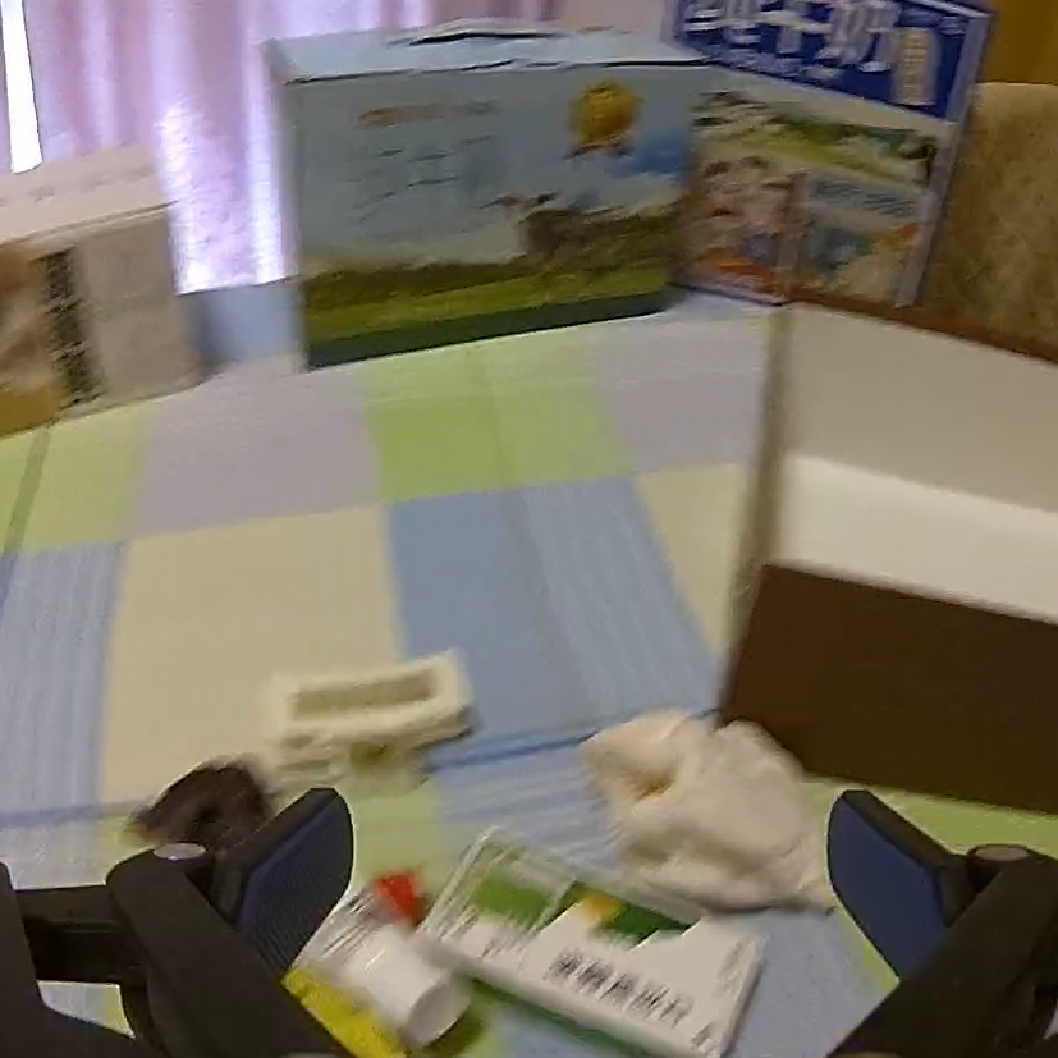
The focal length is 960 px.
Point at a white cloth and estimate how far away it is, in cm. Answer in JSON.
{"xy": [714, 819], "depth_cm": 33.3}
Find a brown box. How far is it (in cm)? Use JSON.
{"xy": [1004, 553], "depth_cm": 53.9}
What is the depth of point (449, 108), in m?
0.517
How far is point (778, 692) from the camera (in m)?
0.379
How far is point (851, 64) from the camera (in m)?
0.586
